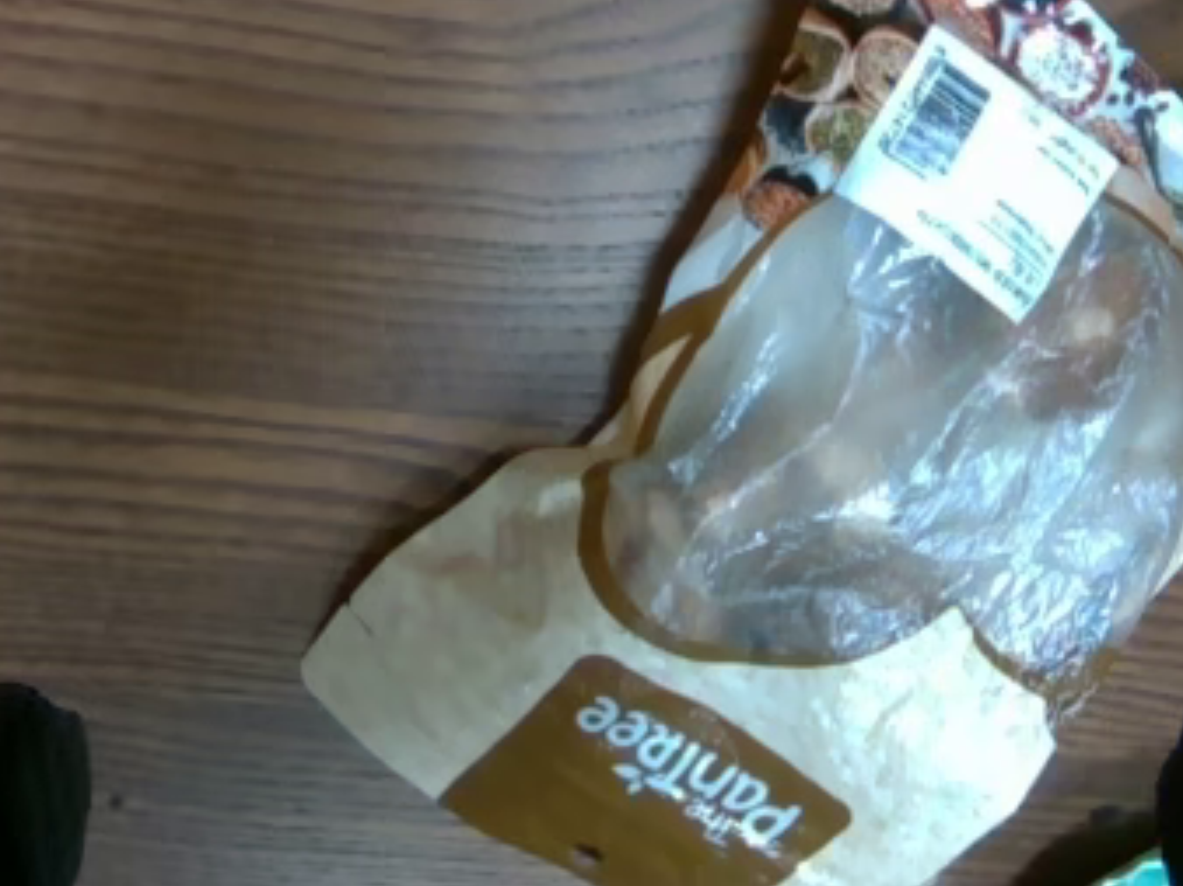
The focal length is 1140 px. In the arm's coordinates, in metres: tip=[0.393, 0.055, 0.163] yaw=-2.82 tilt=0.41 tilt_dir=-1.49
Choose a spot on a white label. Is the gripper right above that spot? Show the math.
White label: pixel (978, 173)
Spot straight below the gripper: (536, 457)
Error right in the picture ≈ 0.082 m
Error up in the picture ≈ 0.061 m
Picture right, in the arm's axes = (cos(yaw), sin(yaw)) = (cos(-2.82), sin(-2.82)) = (-0.949, -0.316)
Picture up, in the arm's axes = (-sin(yaw), cos(yaw)) = (0.316, -0.949)
Move = error right × picture right + error up × picture up = 0.082 × (-0.949, -0.316) + 0.061 × (0.316, -0.949) = (-0.059, -0.084) m
Goal = tip + move = (0.393, 0.055) + (-0.059, -0.084) = (0.334, -0.029) m
Distance to move = √((-0.059)² + (-0.084)²) = 0.103 m
Lined up (within 0.02 m)? 0.103 ≥ 0.02, so no
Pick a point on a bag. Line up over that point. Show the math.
Bag: pixel (722, 656)
Spot straight below the gripper: (536, 457)
Error right in the picture ≈ 0.034 m
Error up in the picture ≈ -0.033 m
Picture right, in the arm's axes = (cos(yaw), sin(yaw)) = (cos(-2.82), sin(-2.82)) = (-0.949, -0.316)
Picture up, in the arm's axes = (-sin(yaw), cos(yaw)) = (0.316, -0.949)
Move = error right × picture right + error up × picture up = 0.034 × (-0.949, -0.316) + (-0.033) × (0.316, -0.949) = (-0.043, 0.021) m
Goal = tip + move = (0.393, 0.055) + (-0.043, 0.021) = (0.350, 0.076) m
Distance to move = √((-0.043)² + 0.021²) = 0.048 m
Lined up to begin with (within 0.02 m)? 0.048 ≥ 0.02, so no
